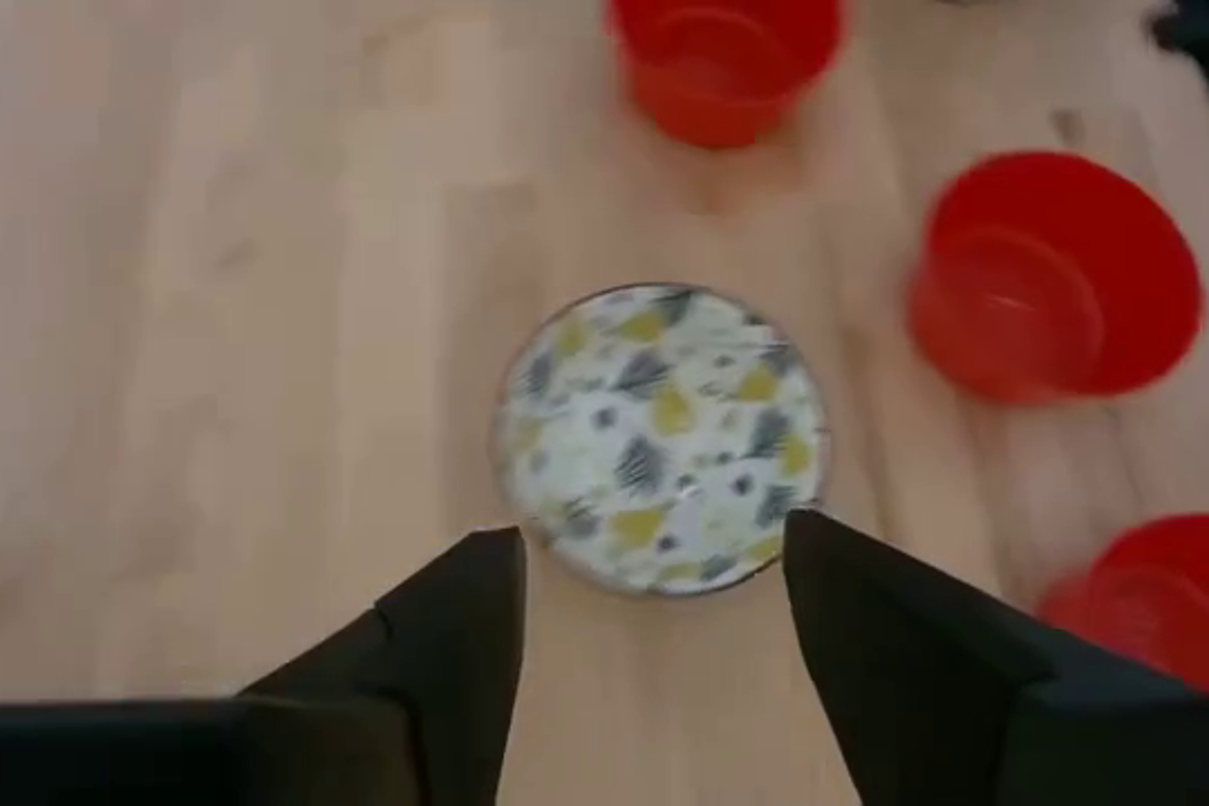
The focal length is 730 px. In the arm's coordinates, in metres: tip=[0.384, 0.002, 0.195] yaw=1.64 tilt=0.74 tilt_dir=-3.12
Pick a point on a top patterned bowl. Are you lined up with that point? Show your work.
Top patterned bowl: at (661, 446)
Where the gripper would land if lowered vertically: (588, 646)
Gap right in the picture ~ 0.032 m
Gap up in the picture ~ 0.083 m
Picture right, in the arm's axes = (cos(yaw), sin(yaw)) = (cos(1.64), sin(1.64)) = (-0.069, 0.998)
Picture up, in the arm's axes = (-sin(yaw), cos(yaw)) = (-0.998, -0.069)
Move = gap right * picture right + gap up * picture up = 0.032 * (-0.069, 0.998) + 0.083 * (-0.998, -0.069) = (-0.085, 0.026) m
Target = tip + move = (0.384, 0.002) + (-0.085, 0.026) = (0.299, 0.028) m
Distance to move = sqrt((-0.085)**2 + 0.026**2) = 0.089 m
Lined up (within 0.02 m)? 0.089 >= 0.02, so no
